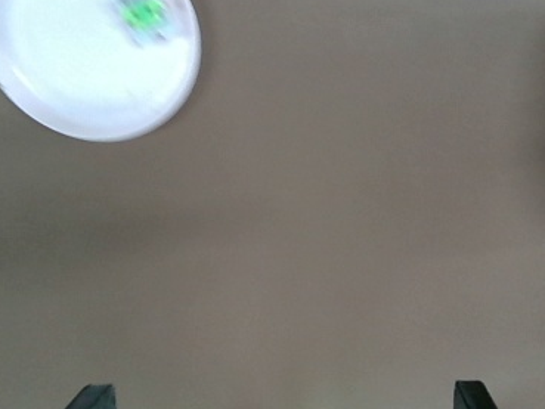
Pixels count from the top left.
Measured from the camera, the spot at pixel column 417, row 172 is 59.2 centimetres away.
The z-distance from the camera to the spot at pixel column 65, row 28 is 52.7 centimetres.
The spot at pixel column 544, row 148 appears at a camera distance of 58.7 centimetres.
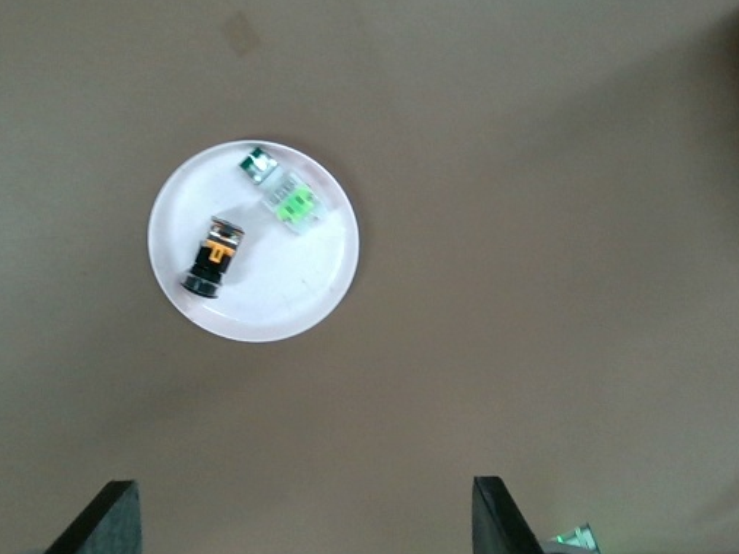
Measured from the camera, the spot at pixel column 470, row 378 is 59.1 centimetres away.
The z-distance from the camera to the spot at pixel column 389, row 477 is 61.6 centimetres.
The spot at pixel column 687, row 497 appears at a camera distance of 67.8 centimetres.
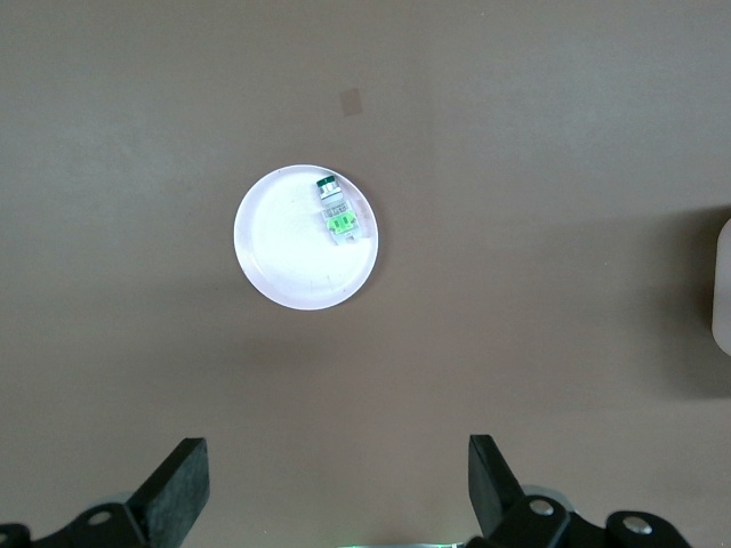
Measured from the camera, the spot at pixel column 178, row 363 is 62.8 centimetres away.
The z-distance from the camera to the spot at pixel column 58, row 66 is 55.6 centimetres.
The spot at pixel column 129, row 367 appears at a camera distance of 63.4 centimetres.
